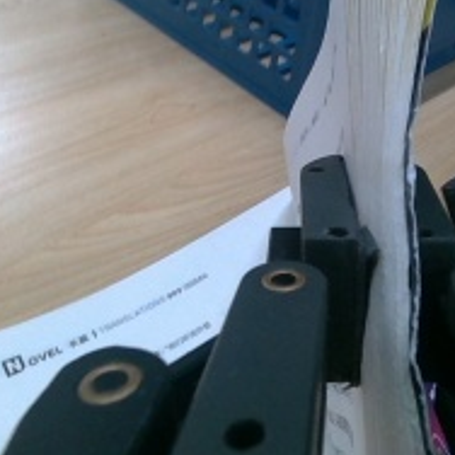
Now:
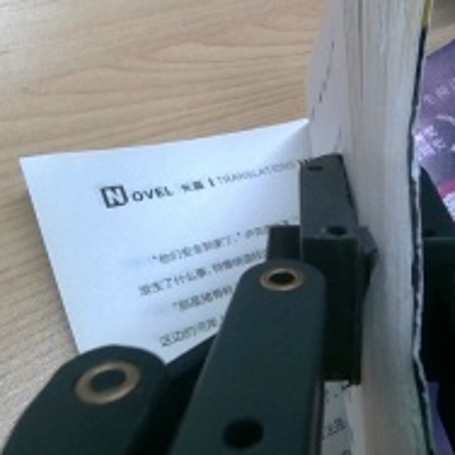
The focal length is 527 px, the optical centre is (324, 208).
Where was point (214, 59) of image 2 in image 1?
[135, 225]
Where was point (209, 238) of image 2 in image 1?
hidden
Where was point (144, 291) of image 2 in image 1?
hidden
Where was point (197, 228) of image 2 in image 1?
hidden
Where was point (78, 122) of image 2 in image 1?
[25, 302]
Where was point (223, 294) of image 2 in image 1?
hidden
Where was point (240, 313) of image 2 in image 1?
on the gripper
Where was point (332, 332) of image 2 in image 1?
on the gripper
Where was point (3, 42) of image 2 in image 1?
out of view
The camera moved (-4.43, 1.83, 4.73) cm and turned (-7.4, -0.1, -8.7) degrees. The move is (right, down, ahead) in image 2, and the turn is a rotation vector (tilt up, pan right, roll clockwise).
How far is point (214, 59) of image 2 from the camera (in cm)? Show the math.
In image 1: (135, 225)
Lens distortion: small
Without the rotation = (135, 225) rotated by (7.4, 0.1, 8.7) degrees = (139, 128)
Parallax in x = 139 - 214 = -75 px
Pixels from centre = 139 - 324 = -185 px
Depth = (focal length * move right - pixels from centre * move ahead) / parallax = (527 * (-4.43) - (-185) * 4.73) / (-75) = (-2334.61 - (-875.05)) / (-75) = -1459.56 / (-75) = 19.5 cm
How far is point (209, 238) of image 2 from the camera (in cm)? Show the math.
In image 1: hidden, so can't triangulate
Estimated depth: about 14.8 cm
